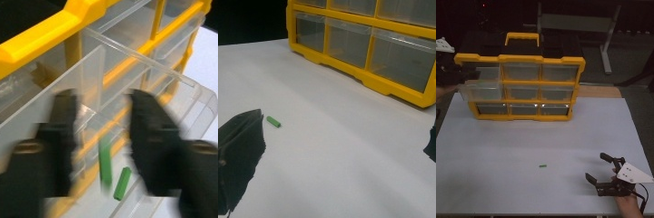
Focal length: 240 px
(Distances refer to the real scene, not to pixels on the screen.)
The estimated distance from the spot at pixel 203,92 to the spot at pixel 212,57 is 52 centimeters.
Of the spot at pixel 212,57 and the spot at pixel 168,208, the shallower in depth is the spot at pixel 168,208.
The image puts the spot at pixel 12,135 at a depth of 12 centimeters.
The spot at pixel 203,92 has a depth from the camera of 14 centimeters.
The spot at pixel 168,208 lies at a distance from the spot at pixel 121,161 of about 10 centimeters.
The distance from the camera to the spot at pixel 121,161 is 41 centimeters.
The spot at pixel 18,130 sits 12 centimeters from the camera.
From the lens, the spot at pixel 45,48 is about 14 centimeters away.
